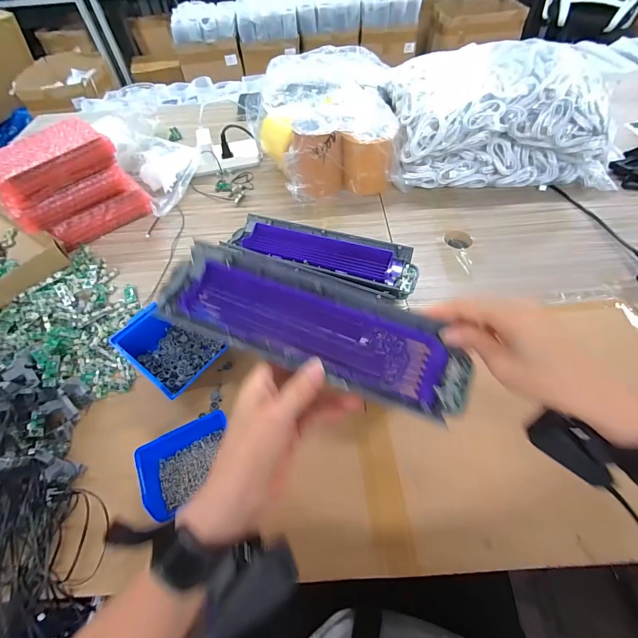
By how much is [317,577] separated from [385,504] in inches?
4.08

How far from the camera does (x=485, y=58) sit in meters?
0.74

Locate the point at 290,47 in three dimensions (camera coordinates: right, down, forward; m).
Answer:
(-0.190, -1.842, 2.296)

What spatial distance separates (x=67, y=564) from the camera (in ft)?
1.19

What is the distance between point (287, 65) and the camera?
2.771 feet

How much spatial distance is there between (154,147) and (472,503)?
3.036ft

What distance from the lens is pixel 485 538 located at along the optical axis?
37.2 cm

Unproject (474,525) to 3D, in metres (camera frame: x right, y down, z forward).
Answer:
(0.174, 0.231, 0.380)

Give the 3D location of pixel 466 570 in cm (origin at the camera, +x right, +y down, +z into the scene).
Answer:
(15.6, 26.6, 35.9)

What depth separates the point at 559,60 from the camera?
690 millimetres

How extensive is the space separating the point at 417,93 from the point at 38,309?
0.84 metres

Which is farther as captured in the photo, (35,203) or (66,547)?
(35,203)

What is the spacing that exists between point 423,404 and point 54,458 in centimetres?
45.4

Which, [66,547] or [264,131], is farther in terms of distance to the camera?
[264,131]

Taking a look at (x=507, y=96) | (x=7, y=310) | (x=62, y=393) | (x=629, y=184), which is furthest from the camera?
(x=629, y=184)

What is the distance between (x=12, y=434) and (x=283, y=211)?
2.050ft

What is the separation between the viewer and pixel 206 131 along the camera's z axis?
0.77 m

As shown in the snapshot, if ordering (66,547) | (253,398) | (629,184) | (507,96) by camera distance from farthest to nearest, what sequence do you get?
1. (629,184)
2. (507,96)
3. (66,547)
4. (253,398)

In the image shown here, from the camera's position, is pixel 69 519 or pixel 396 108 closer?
pixel 69 519

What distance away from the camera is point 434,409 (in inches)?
10.74

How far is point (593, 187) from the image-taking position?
0.72 m

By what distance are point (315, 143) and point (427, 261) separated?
30.8cm

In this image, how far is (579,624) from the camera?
647mm
